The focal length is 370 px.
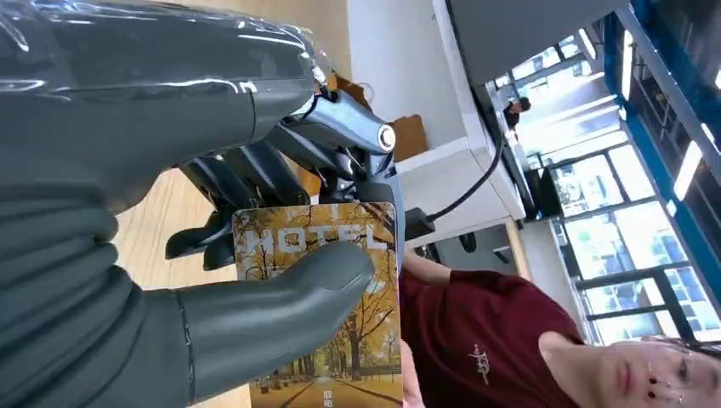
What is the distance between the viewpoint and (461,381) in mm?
590

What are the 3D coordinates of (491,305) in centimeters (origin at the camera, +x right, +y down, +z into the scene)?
(23.1, 18.5, 67.6)

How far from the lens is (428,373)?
0.63 m

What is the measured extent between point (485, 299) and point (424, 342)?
14.1 centimetres

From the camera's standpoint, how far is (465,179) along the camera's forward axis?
0.39 m

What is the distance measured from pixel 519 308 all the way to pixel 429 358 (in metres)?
0.19

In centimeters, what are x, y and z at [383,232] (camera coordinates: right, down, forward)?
(0.6, 0.9, 12.7)

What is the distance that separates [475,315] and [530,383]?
139 mm

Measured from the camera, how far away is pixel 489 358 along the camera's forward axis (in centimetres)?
59.9

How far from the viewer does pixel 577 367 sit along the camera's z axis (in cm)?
55.3

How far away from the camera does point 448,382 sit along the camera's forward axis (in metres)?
0.60

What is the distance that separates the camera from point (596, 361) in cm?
54.3

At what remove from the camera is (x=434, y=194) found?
0.40m

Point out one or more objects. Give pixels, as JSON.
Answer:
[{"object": "gold autumn-print hotel card", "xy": [367, 340]}]
